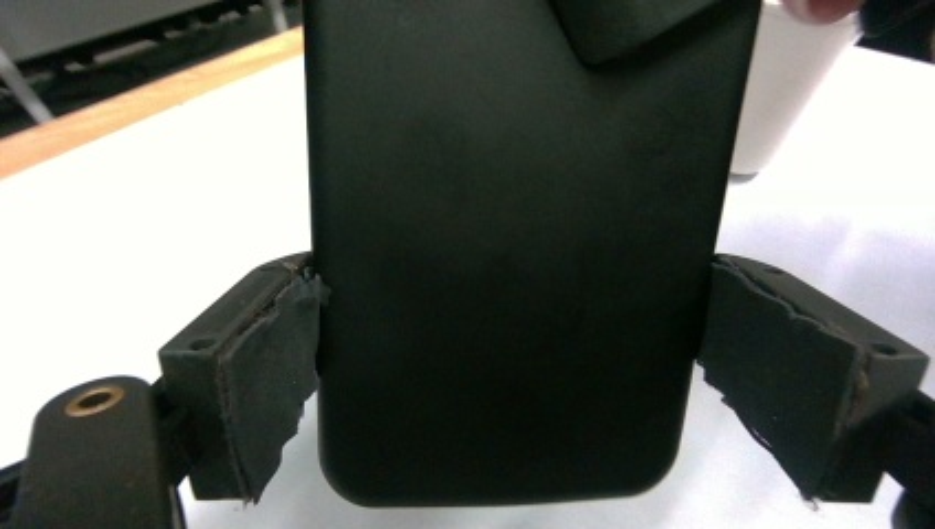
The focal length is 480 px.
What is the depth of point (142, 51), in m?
1.791
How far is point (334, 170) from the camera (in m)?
0.084
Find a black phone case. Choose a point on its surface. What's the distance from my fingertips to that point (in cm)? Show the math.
Where the fingertips would meet: pixel (508, 296), depth ~ 11.4 cm
Black phone case: pixel (521, 162), depth ~ 8.2 cm
Ahead = object depth - fingertip depth = 8.2 - 11.4 = -3.2 cm
Right of the fingertips ~ 0.0 cm
Down from the fingertips ~ -2.5 cm
Straight-line distance = sqrt(ahead**2 + right**2 + down**2) = sqrt((-3.2)**2 + 0.0**2 + (-2.5)**2) = 4.1 cm
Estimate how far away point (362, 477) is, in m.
0.097
